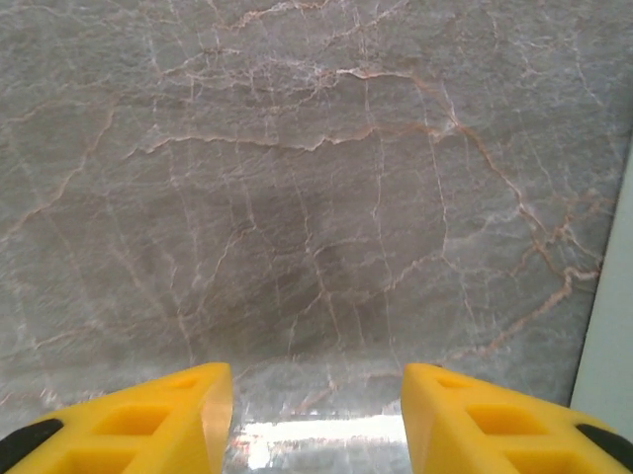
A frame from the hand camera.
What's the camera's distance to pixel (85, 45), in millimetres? It's 115 mm away.
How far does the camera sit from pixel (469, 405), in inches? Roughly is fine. 3 in, roughly.
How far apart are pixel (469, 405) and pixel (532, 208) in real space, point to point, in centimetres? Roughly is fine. They're about 9 cm apart.
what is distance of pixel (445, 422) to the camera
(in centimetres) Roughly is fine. Pixel (445, 422) sits about 7 cm away.
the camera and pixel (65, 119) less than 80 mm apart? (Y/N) N
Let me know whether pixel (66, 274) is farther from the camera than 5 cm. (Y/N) Y
